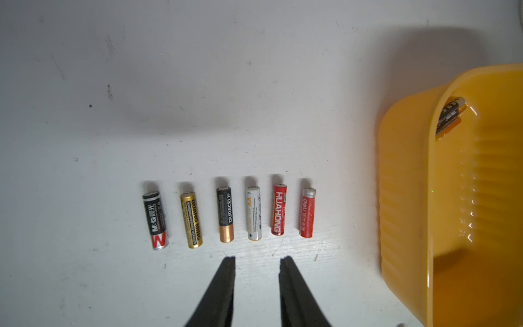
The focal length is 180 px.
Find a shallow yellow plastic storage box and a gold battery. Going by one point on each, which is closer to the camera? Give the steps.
Shallow yellow plastic storage box: pixel (451, 182), depth ≈ 22.7 cm
Gold battery: pixel (188, 198), depth ≈ 16.3 cm
Comparison: 16.3 < 22.7
Closer: gold battery
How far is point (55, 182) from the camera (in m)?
0.154
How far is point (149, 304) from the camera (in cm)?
17.9
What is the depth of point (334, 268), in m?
0.212
